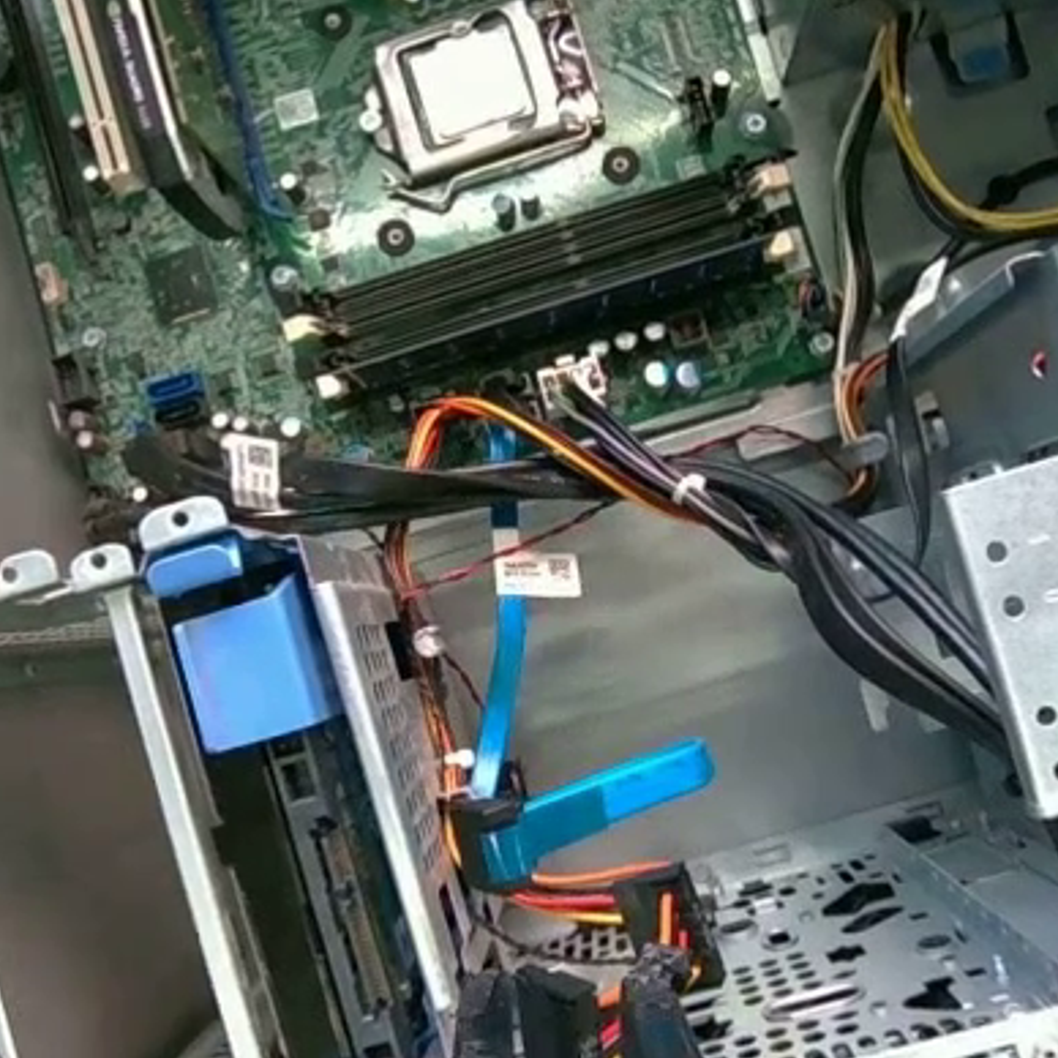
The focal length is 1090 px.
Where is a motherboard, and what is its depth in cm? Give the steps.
Pixel: (336, 181)
Edges: (19, 216), (781, 114)
Span in the image = √((781 − 19)² + (216 − 114)²) = 769 px
True span ≈ 25.0 cm
Distance = focal length × true span / span in the image = 1090 × 25.0 / 769 = 35.4 cm
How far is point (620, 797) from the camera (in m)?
0.240
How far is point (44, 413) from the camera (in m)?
0.341
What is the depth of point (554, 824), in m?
0.243
